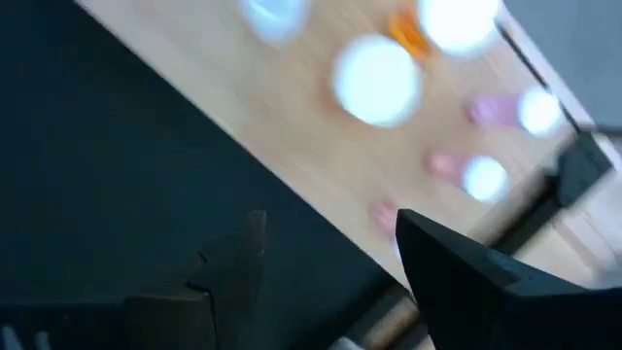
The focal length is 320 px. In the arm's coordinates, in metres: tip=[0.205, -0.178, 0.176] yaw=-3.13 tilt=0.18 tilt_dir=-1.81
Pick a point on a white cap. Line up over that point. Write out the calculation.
White cap: at (376, 76)
Spot straight below the gripper: (315, 166)
Offset right in the image: about 0.029 m
Offset up in the image: about 0.060 m
Image right, in the arm's axes = (cos(yaw), sin(yaw)) = (cos(-3.13), sin(-3.13)) = (-1.000, -0.012)
Image up, in the arm's axes = (-sin(yaw), cos(yaw)) = (0.012, -1.000)
Move = offset right * image right + offset up * image up = 0.029 * (-1.000, -0.012) + 0.060 * (0.012, -1.000) = (-0.028, -0.060) m
New position = tip + move = (0.205, -0.178) + (-0.028, -0.060) = (0.177, -0.238) m
Length of the move = sqrt((-0.028)^2 + (-0.060)^2) = 0.066 m
Lined up before moving (within 0.02 m)? 0.066 >= 0.02, so no
